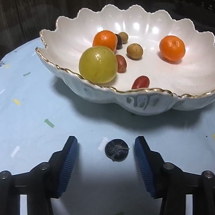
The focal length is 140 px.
I want to know how far the scalloped bowl at (x=209, y=94) is from the blue cloth at (x=20, y=121). Round it.
Answer:
8 inches.
How much more depth does the surface at (x=67, y=24) have than the scalloped bowl at (x=209, y=94)? Round it.
Answer:
5 inches.
What is the direct line distance between the blueberry at (x=116, y=150) and the surface at (x=67, y=24)? Round it.
Answer:
9 inches.
Would you say the blue cloth at (x=20, y=121) is behind the blueberry at (x=116, y=150), depth-wise, from the camera's view? Reply YES or NO.
Answer:
YES.
